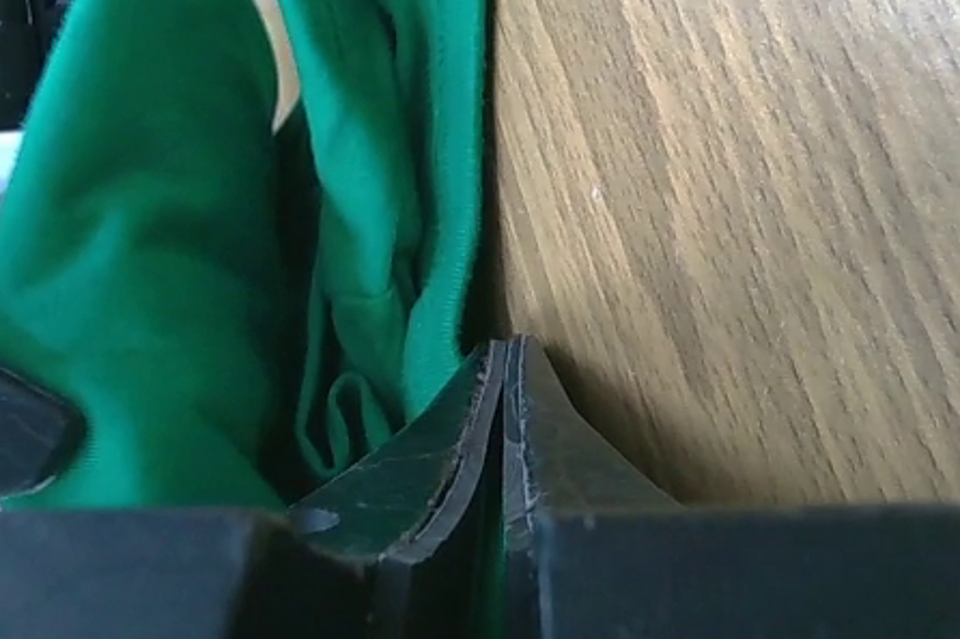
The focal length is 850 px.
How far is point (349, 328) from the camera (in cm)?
16.7
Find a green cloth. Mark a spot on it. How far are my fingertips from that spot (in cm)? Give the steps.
Where the fingertips would meet: pixel (508, 355), depth ≈ 14.9 cm
Green cloth: pixel (229, 287), depth ≈ 16.6 cm
Ahead = object depth − fingertip depth = 16.6 − 14.9 = 1.7 cm
Right of the fingertips ≈ -5.5 cm
Down from the fingertips ≈ -1.1 cm
Straight-line distance = √(ahead² + right² + down²) = √(1.7² + (-5.5)² + (-1.1)²) = 5.9 cm
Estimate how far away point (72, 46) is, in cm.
15.8
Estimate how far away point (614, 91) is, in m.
0.115
